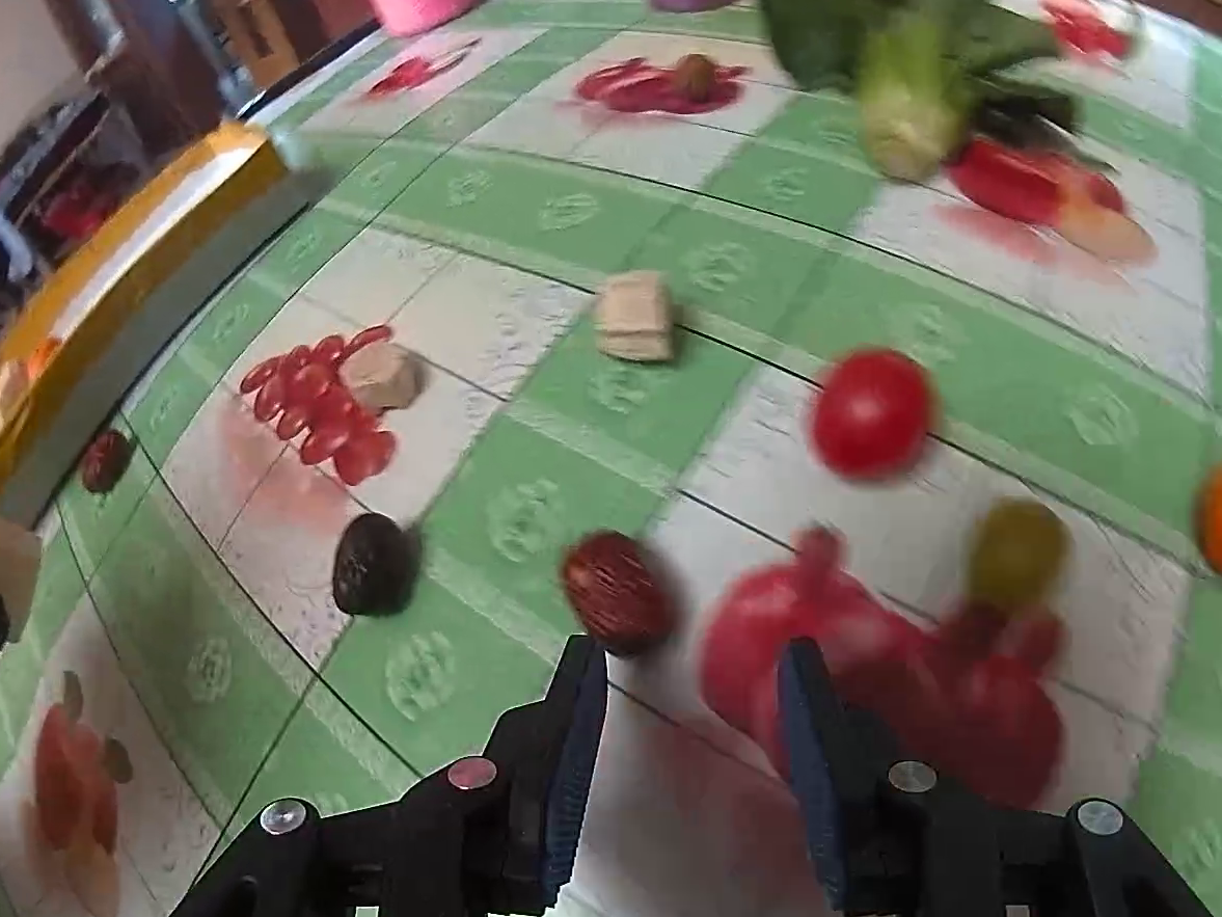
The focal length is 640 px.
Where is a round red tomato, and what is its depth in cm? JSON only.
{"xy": [872, 412], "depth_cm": 13.7}
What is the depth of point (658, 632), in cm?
13.4
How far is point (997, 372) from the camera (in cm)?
16.5
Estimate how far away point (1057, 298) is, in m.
0.176
